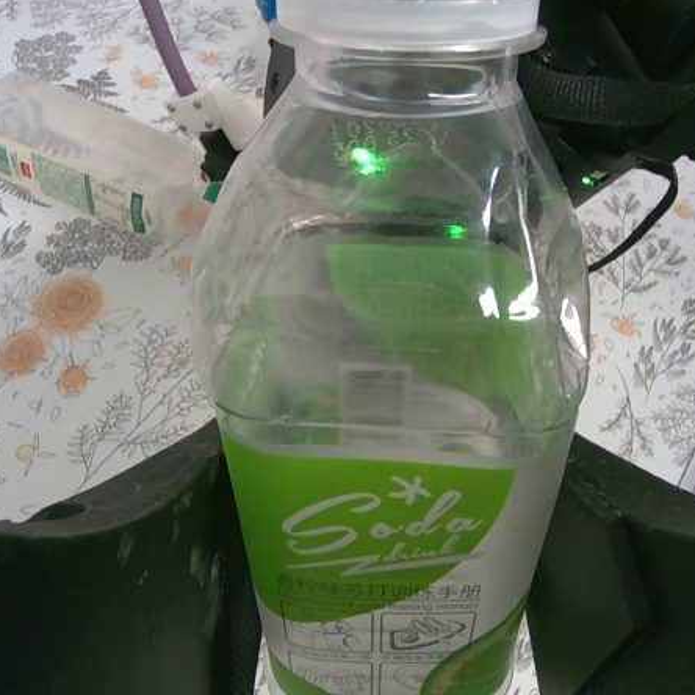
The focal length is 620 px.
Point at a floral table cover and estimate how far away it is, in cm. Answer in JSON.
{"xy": [43, 374], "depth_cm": 36.9}
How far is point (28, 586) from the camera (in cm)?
5.0
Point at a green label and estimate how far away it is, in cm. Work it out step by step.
Position in the image: (359, 529)
Edges: (243, 527), (481, 553)
Size in the image = sqrt((481 - 243)^2 + (553 - 527)^2) = 239 px
Physical size: about 3.9 cm
Depth = focal length * physical size / size in the image = 620 * 3.9 / 239 = 10.1 cm
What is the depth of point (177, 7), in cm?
55.1
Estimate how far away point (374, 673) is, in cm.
10.8
